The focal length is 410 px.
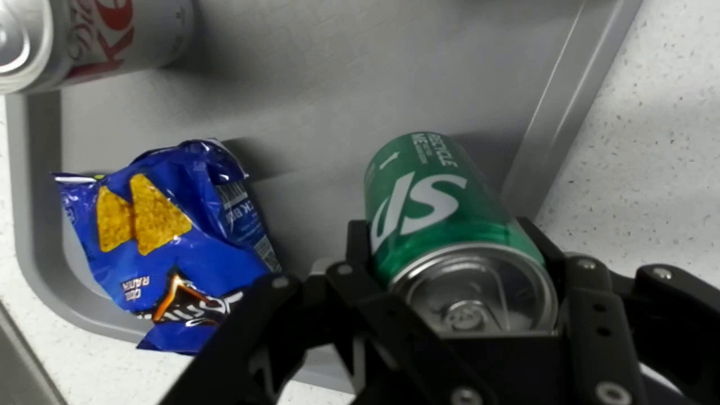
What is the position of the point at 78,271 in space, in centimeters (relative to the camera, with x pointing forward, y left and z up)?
(28.6, 19.9, -5.1)

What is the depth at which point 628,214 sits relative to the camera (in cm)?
25.8

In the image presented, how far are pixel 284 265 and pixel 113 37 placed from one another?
0.554 ft

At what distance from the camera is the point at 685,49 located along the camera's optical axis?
0.220 meters

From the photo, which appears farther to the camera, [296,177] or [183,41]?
[296,177]

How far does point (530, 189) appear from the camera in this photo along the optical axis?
239 mm

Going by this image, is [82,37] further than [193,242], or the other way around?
[193,242]

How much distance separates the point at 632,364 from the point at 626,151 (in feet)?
0.678

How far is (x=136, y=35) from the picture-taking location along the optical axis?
16.6cm

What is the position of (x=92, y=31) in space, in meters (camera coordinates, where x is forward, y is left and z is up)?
(0.140, 0.092, 0.057)

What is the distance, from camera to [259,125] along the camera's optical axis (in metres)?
0.241

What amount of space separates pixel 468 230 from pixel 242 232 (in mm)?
153

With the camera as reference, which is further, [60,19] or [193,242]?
[193,242]

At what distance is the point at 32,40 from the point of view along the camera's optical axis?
0.127m

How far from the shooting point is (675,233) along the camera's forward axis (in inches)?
10.30

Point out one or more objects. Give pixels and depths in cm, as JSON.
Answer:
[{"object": "green can", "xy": [450, 225], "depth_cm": 12.8}]

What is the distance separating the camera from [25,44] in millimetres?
127

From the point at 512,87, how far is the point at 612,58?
0.049 metres
